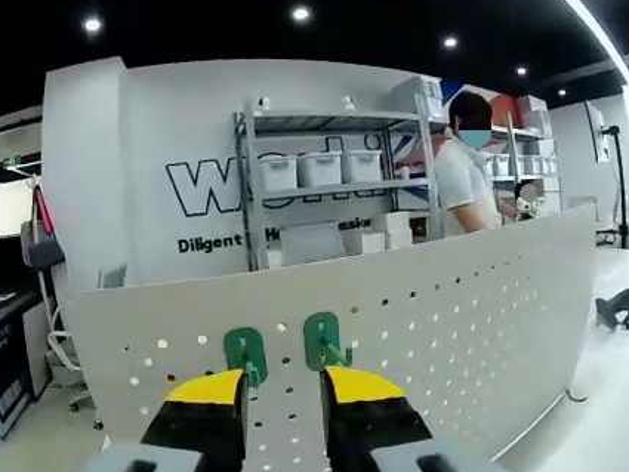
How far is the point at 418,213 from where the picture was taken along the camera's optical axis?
10.062 feet

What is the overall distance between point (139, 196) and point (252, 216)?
971 millimetres

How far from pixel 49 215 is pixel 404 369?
2.58m

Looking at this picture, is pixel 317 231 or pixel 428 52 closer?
pixel 317 231

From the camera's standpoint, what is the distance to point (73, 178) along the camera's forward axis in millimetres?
1808

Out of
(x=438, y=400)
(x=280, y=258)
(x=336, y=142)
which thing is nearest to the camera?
(x=438, y=400)

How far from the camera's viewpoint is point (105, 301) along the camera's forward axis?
0.513 feet

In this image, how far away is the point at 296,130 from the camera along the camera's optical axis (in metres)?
2.57

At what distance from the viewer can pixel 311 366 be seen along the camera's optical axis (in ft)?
0.68

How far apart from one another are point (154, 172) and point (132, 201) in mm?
312

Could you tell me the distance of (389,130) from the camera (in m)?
3.03

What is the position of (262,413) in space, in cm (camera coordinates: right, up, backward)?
(-3.4, -12.9, -19.8)

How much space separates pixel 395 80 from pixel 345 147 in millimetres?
1079

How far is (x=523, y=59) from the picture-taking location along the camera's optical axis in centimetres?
317.8

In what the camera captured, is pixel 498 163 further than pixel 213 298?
Yes

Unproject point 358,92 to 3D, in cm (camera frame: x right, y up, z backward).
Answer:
(48.2, 144.7, -293.2)

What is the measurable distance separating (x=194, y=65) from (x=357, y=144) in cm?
171.8

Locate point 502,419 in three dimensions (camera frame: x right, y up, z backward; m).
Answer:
(0.270, -0.254, -0.322)

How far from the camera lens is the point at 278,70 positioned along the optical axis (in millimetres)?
2640

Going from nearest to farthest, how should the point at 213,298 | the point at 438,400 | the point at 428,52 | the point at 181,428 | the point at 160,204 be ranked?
the point at 181,428
the point at 213,298
the point at 438,400
the point at 160,204
the point at 428,52

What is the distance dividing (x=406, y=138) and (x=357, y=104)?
63.9 centimetres

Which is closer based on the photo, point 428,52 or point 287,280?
point 287,280

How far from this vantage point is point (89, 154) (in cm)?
184.5
